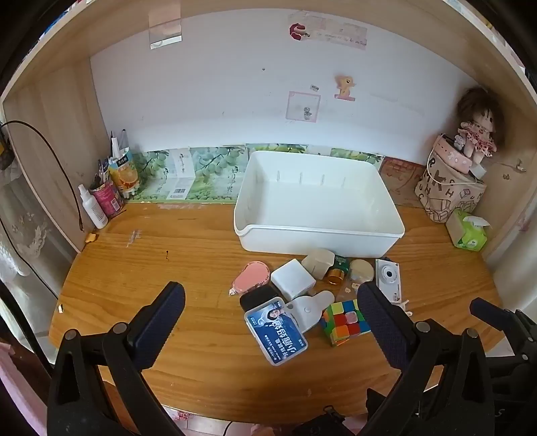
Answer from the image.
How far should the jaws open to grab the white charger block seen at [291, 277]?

5.5 cm

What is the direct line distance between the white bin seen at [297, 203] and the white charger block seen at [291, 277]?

21.1 cm

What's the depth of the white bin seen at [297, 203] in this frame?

48.4 cm

